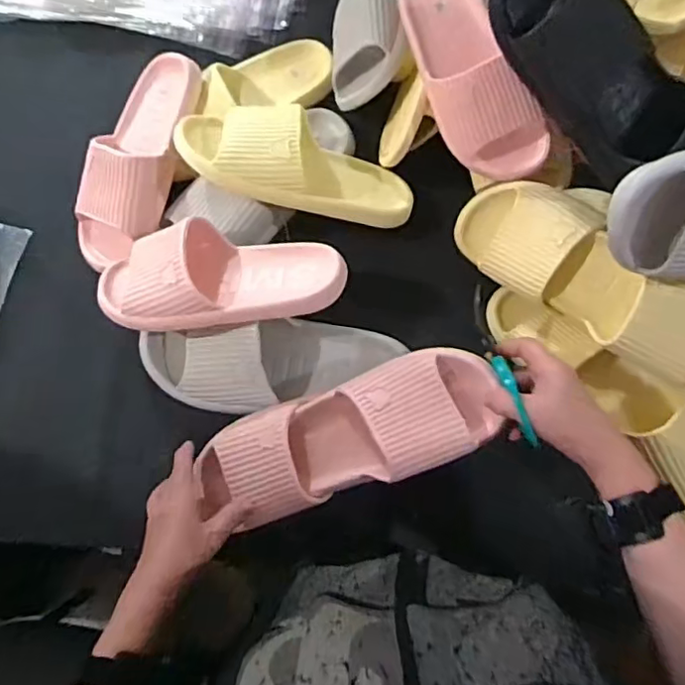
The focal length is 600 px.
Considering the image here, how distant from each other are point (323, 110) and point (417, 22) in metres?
0.153

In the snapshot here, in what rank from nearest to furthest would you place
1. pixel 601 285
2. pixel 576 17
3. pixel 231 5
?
pixel 576 17, pixel 601 285, pixel 231 5

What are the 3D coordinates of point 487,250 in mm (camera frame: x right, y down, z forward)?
(155, -99, 638)

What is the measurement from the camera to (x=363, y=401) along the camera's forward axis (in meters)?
0.547

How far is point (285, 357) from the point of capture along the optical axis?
0.657 meters

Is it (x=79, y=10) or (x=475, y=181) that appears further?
(x=79, y=10)

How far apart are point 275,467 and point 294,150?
0.319 meters

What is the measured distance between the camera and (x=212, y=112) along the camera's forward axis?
700 mm

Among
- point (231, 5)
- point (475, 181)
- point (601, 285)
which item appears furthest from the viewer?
point (231, 5)

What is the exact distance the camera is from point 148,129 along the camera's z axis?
27.48 inches

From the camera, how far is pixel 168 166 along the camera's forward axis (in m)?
0.679

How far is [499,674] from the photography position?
29.8 centimetres

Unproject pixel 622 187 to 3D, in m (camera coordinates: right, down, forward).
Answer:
(0.232, -0.128, 0.494)

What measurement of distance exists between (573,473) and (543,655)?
241 millimetres

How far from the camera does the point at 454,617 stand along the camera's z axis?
362 mm

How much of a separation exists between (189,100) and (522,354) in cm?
46.9

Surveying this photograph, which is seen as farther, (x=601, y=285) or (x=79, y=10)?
(x=79, y=10)

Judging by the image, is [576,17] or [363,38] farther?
[363,38]

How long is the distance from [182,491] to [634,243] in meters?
0.447

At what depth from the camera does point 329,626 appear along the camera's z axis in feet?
1.164

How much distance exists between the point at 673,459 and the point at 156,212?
589 mm

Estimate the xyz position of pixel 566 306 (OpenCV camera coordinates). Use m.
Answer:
(0.239, -0.038, 0.637)

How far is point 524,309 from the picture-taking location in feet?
2.141
